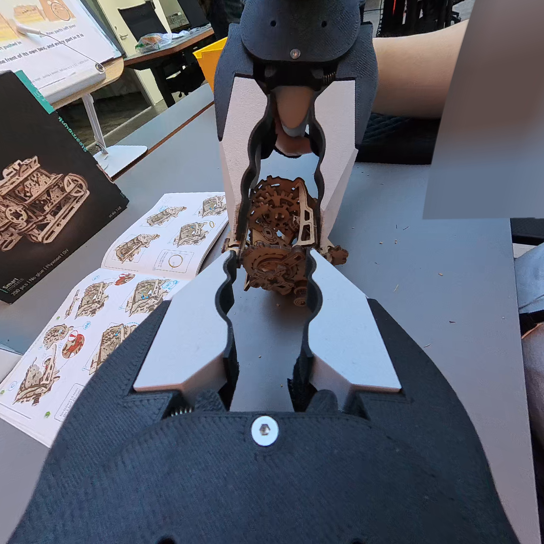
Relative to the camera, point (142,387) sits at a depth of 6.3 centimetres.
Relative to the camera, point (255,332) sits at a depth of 18.7 centimetres.
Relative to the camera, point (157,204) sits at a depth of 34.5 centimetres.
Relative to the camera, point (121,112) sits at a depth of 423.8 centimetres.
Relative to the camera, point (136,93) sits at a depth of 471.1 centimetres.
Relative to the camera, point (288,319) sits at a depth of 18.8 centimetres.
